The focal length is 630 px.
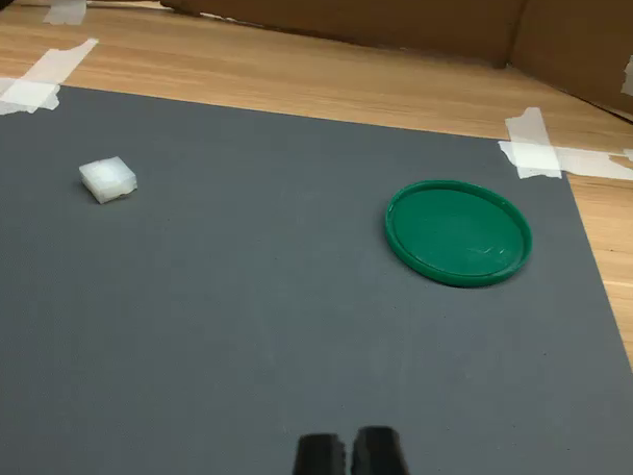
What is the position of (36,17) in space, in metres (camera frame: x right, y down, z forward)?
(-0.237, -0.187, 0.543)

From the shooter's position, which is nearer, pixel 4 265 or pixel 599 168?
pixel 4 265

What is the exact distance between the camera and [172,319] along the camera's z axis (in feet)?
1.039

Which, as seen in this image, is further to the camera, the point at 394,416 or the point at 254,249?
the point at 254,249

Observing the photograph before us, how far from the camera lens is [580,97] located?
523 millimetres

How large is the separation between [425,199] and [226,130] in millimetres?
147

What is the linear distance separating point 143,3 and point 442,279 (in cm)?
39.7

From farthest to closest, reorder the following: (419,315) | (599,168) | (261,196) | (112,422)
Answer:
(599,168) → (261,196) → (419,315) → (112,422)

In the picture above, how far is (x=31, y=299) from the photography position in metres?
0.318

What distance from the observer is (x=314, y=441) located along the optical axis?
104mm

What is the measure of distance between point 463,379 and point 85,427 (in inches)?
6.77

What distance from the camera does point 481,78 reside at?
1.760 feet

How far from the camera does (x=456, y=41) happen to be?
1.807 feet

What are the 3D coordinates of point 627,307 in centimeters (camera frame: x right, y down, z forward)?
(17.2, 3.9, 35.1)

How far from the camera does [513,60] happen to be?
0.552 meters

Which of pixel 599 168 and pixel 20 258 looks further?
pixel 599 168

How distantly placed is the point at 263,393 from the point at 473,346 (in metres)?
0.109

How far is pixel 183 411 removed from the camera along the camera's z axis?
279mm

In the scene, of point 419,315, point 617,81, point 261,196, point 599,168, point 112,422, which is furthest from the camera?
point 617,81

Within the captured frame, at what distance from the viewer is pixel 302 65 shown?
52.6 centimetres

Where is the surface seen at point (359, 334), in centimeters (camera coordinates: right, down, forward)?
(2.2, 4.9, 32.0)

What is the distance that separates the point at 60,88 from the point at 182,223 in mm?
174

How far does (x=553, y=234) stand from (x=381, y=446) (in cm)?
32.2
